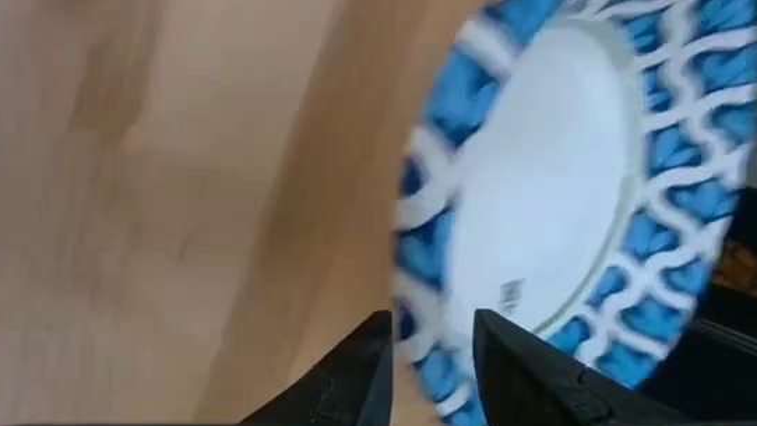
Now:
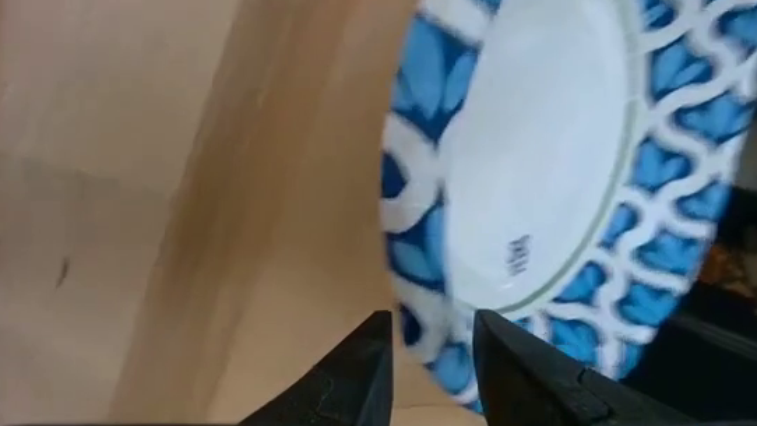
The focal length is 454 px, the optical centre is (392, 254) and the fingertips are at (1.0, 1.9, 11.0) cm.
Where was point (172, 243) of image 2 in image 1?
[264, 231]
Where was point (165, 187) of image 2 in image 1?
[264, 178]
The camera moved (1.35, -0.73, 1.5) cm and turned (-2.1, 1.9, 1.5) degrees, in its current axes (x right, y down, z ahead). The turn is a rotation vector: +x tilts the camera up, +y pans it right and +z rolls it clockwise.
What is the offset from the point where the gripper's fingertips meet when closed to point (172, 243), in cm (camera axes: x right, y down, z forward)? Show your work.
Match in image 1: (264, 231)
Lens distortion: small
Corrected for the turn = (264, 231) rotated by (2.1, -1.9, -1.5) degrees = (246, 218)
Shift in x = 246 - 172 = 74 px
Pixels from centre = 246 - 392 = -146 px
Depth = (focal length × move right - pixels from centre × move ahead) / shift = (454 × 1.35 - (-146) × 1.5) / 74 = (612.9 - (-219)) / 74 = 831.9 / 74 = 11.2 cm
Right of the camera = (x - centre x) × depth / focal length = (172 - 392) × 11.2 / 454 = -5.4 cm
Down from the camera = (y - centre y) × depth / focal length = (243 - 254) × 11.2 / 454 = -0.3 cm
Offset = (right, down, depth) - fingertips = (-5.4, -0.3, 11.2) - (1.0, 1.9, 11.0) = (-6.4, -2.2, 0.2) cm
Between the fingers? no
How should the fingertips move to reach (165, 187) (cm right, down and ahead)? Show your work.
Match in image 1: (264, 178)
Lens distortion: small
Corrected for the turn = (264, 178) rotated by (2.1, -1.9, -1.5) degrees = (244, 164)
Shift in x = 244 - 165 = 79 px
Pixels from centre = 244 - 392 = -148 px
Depth = (focal length × move right - pixels from centre × move ahead) / shift = (454 × 1.35 - (-148) × 1.5) / 79 = (612.9 - (-222)) / 79 = 834.9 / 79 = 10.6 cm
Right of the camera = (x - centre x) × depth / focal length = (165 - 392) × 10.6 / 454 = -5.3 cm
Down from the camera = (y - centre y) × depth / focal length = (187 - 254) × 10.6 / 454 = -1.6 cm
Offset = (right, down, depth) - fingertips = (-5.3, -1.6, 10.6) - (1.0, 1.9, 11.0) = (-6.3, -3.5, -0.4) cm
Between the fingers? no
